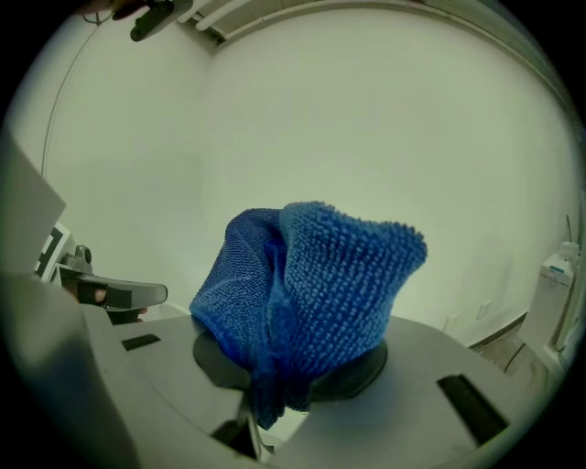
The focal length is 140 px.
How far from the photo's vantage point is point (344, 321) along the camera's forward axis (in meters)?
0.047

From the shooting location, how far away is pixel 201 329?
56mm

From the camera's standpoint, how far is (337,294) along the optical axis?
5.0 cm

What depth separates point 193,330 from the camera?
5.2 cm

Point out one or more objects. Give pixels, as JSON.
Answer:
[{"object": "white bottle", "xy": [556, 275]}, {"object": "cloth", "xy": [312, 293]}]

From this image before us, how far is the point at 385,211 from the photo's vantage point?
422 mm

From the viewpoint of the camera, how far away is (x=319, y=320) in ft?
0.170
